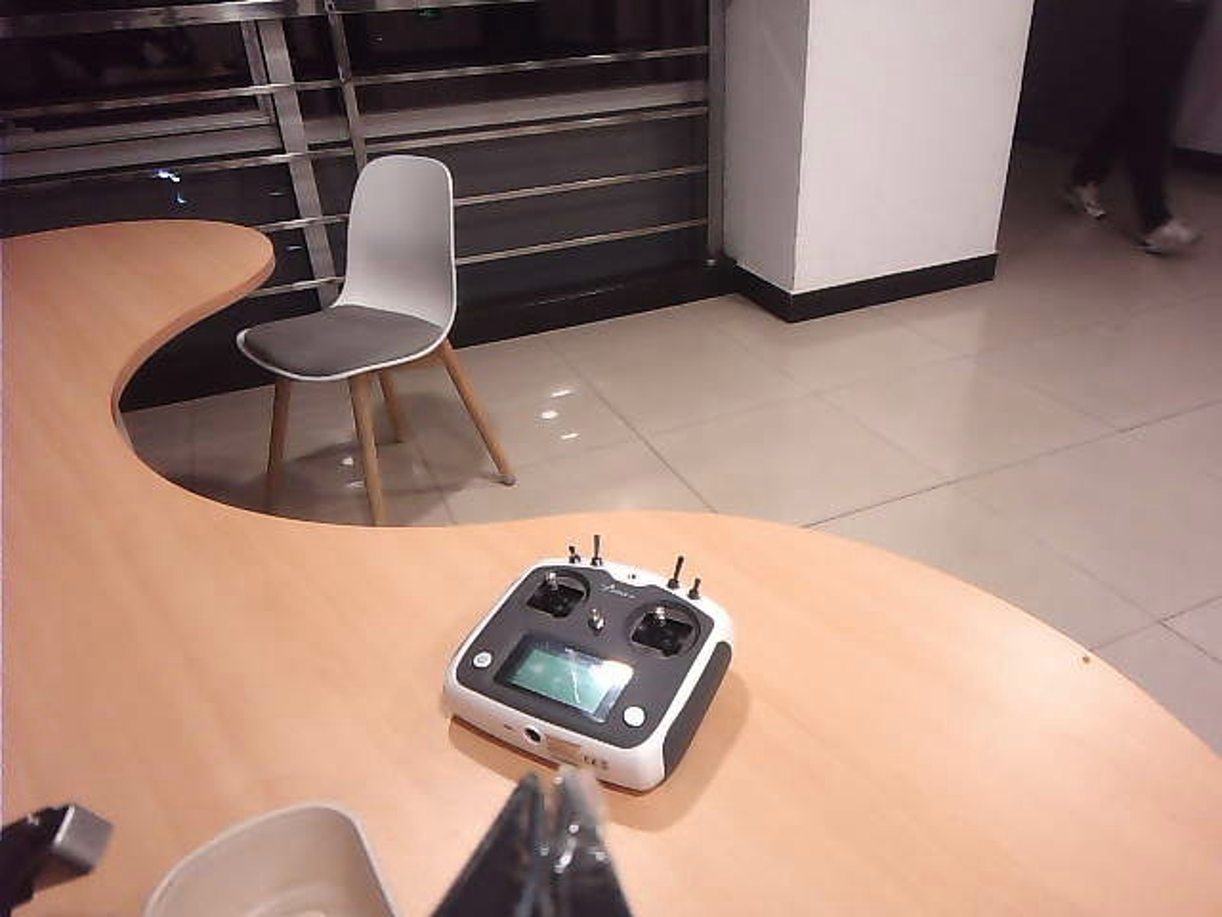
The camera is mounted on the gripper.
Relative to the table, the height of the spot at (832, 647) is 0 mm.
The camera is 452 mm above the table.
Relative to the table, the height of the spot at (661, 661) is 52 mm.
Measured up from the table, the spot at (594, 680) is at 47 mm.
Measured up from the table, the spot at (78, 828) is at 149 mm.
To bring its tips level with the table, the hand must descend 373 mm.
